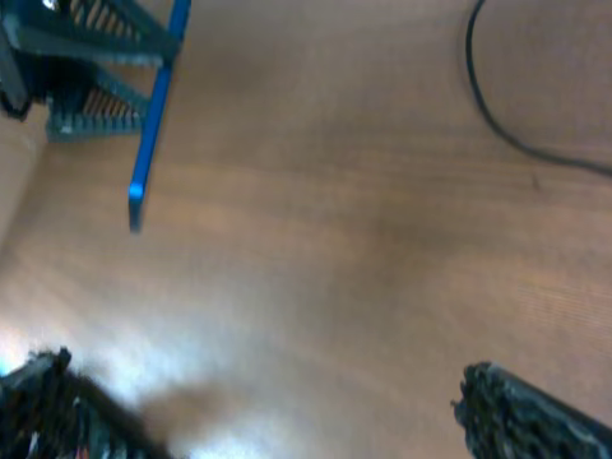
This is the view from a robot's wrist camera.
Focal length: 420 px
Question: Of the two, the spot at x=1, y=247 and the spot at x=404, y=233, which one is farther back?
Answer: the spot at x=1, y=247

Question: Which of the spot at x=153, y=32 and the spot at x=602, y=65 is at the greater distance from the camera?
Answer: the spot at x=602, y=65

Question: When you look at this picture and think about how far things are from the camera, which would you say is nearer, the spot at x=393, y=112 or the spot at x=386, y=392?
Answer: the spot at x=386, y=392

